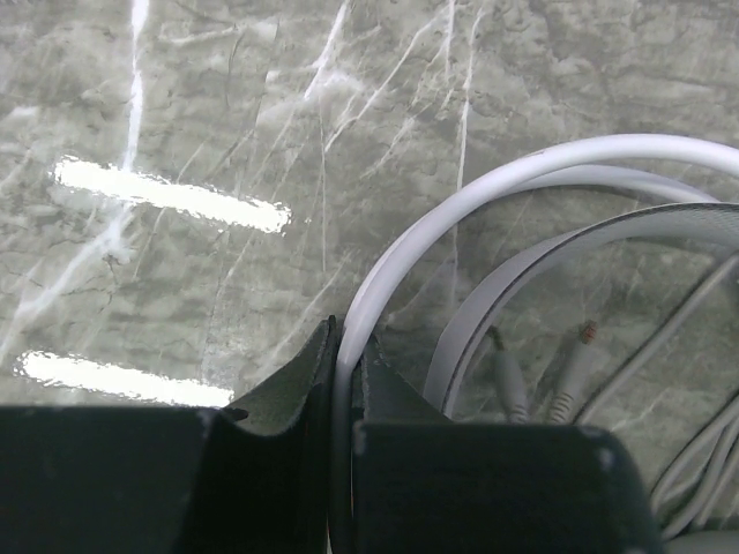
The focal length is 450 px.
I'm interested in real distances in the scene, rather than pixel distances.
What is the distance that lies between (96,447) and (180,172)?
0.430 feet

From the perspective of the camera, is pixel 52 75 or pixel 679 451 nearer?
pixel 52 75

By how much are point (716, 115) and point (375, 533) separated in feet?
0.654

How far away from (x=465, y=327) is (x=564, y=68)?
0.097m

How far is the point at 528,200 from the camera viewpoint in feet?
0.521

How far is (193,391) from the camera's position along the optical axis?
0.503 feet

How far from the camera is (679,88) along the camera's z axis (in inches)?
6.33

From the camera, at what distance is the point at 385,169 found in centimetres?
15.3

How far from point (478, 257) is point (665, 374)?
8.7 centimetres

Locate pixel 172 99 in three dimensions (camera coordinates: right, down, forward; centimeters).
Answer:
(-6.3, -5.8, 14.5)

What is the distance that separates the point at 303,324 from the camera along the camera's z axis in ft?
0.509

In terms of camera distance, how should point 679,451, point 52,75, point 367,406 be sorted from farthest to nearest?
point 679,451
point 52,75
point 367,406

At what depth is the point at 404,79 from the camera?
151mm

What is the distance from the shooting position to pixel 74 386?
0.150 metres

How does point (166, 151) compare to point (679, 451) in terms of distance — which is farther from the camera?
point (679, 451)

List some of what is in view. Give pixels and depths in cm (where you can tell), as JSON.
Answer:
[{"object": "flat grey inner band", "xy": [519, 272]}, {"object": "headband", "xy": [462, 197], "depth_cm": 12.2}]

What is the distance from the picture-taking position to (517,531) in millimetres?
29

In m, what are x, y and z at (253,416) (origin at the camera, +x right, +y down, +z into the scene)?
(-0.018, 0.022, 0.072)
